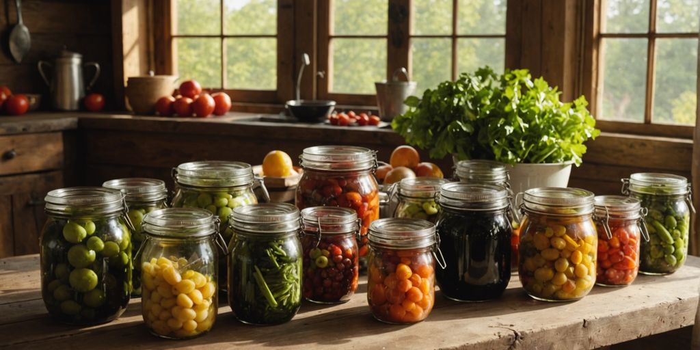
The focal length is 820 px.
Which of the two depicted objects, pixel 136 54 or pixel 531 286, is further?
pixel 136 54

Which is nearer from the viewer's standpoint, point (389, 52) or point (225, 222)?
point (225, 222)

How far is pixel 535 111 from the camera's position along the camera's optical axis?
5.99 ft

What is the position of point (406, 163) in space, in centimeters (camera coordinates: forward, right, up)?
(205, 14, 3)

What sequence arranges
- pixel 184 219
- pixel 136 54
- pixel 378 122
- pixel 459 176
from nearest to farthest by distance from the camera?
pixel 184 219 < pixel 459 176 < pixel 378 122 < pixel 136 54

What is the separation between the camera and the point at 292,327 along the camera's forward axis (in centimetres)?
125

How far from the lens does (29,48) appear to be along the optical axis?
403cm

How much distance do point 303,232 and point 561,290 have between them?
444mm

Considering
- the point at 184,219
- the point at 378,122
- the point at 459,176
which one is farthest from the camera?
the point at 378,122

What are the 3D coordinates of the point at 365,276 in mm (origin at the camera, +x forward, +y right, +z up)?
(1553, 29, -192)

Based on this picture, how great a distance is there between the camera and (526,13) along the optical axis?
3.23 meters

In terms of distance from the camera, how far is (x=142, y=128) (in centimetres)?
369

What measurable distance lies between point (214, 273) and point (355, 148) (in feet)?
1.53

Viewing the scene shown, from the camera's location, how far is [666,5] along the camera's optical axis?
9.68 feet

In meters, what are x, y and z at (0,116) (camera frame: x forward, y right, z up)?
(3.73, -1.59, 0.27)

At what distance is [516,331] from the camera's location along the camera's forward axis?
4.08ft

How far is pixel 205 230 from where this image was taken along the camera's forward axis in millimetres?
1205

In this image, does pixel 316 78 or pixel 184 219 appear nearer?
pixel 184 219

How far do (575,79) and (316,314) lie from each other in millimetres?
2140

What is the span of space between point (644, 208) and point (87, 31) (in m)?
3.39

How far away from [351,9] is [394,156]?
6.12 ft

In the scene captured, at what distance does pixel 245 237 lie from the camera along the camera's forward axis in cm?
123

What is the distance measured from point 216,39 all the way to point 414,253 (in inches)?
122
